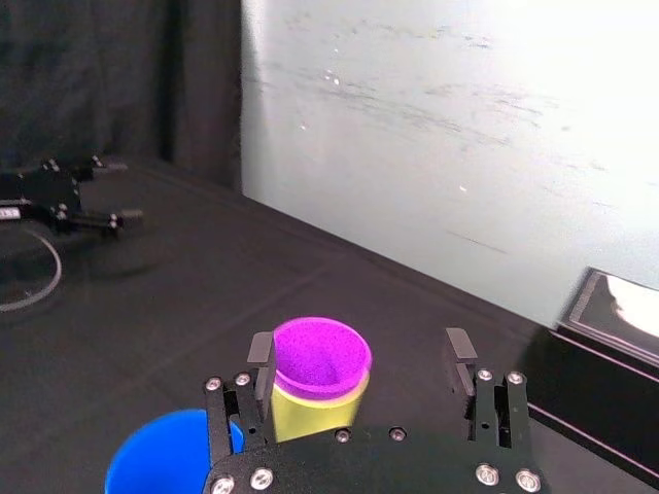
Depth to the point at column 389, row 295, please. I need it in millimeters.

Around 481mm

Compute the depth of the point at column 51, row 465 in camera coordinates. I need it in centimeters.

Around 26.4cm

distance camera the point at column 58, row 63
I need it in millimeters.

Around 705mm

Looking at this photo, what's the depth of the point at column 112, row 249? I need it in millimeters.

Around 512mm

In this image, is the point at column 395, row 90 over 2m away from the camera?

No

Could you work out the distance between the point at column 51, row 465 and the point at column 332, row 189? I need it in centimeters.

Around 75.7cm

